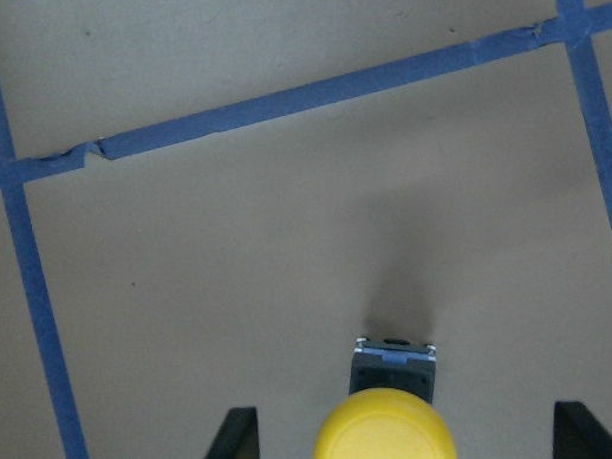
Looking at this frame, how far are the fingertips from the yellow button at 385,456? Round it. about 1 centimetre
